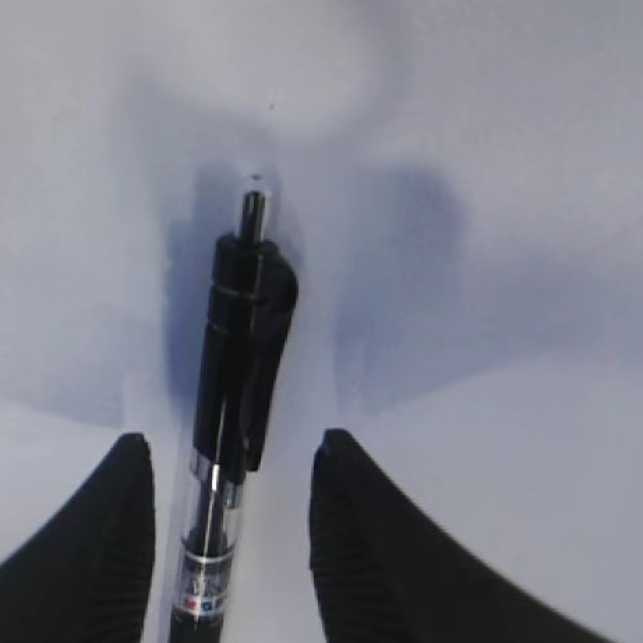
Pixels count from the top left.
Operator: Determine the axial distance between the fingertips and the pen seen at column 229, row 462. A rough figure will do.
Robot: Something like 1 cm.
